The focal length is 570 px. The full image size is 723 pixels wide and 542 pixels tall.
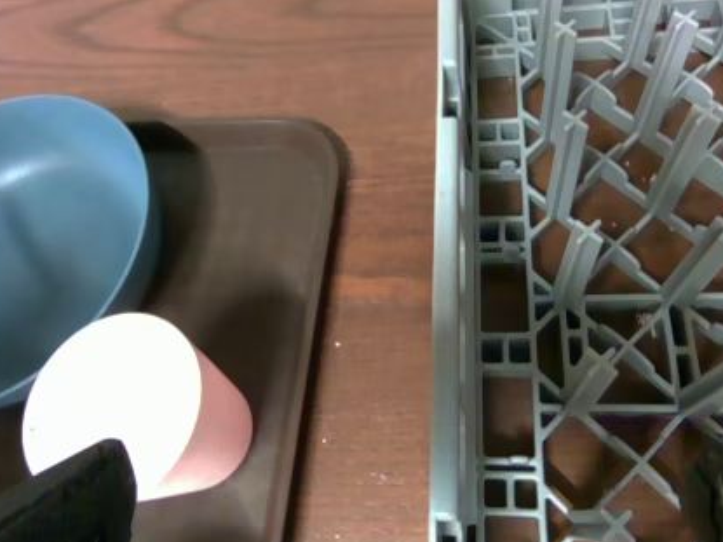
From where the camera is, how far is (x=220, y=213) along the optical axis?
36.6cm

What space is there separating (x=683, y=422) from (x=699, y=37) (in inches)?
9.12

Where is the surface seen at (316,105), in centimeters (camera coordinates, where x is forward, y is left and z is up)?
(39.1, 3.0, 11.3)

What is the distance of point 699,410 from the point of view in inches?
9.52

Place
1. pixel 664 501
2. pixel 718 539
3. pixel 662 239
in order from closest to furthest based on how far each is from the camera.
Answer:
pixel 718 539
pixel 664 501
pixel 662 239

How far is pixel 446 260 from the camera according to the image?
0.691 ft

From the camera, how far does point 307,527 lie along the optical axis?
27.9 centimetres

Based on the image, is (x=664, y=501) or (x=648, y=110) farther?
(x=648, y=110)

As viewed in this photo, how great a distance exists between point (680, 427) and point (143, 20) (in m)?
0.47

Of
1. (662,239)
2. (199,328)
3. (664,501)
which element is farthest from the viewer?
(199,328)

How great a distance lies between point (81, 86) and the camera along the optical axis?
447 mm

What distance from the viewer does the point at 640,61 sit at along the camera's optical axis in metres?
0.33

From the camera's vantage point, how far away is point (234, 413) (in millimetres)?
274

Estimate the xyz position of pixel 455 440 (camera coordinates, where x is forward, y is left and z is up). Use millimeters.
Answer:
(185, -31, -56)

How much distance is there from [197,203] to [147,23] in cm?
18.8

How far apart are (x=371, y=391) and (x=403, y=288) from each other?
0.06 meters

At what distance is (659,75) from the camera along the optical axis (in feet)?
0.90

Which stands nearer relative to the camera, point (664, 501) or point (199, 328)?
point (664, 501)

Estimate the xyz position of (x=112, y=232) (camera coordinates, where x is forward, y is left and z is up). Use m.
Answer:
(0.372, 0.158, 0.024)

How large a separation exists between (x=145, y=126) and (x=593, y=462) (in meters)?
0.35

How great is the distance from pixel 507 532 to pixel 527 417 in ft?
0.18

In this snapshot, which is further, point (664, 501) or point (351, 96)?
point (351, 96)

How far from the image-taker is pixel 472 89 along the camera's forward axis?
13.67 inches
